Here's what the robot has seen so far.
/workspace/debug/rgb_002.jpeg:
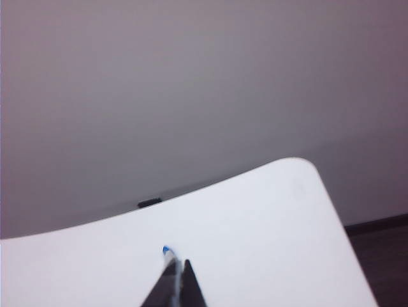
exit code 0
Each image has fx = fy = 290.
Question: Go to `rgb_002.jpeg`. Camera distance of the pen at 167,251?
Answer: 17.3 inches

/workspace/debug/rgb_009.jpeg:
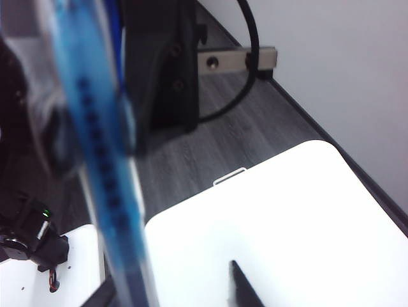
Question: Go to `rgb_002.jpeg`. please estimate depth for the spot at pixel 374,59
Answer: 27.0 inches

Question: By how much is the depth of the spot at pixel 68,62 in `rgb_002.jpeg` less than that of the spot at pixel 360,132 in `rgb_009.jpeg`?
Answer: 17.7 inches

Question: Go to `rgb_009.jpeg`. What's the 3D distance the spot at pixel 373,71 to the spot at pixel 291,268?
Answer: 28.7 inches

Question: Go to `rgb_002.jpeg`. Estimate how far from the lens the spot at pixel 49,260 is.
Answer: 20.7 inches

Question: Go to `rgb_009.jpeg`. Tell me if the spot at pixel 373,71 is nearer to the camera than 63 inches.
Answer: yes

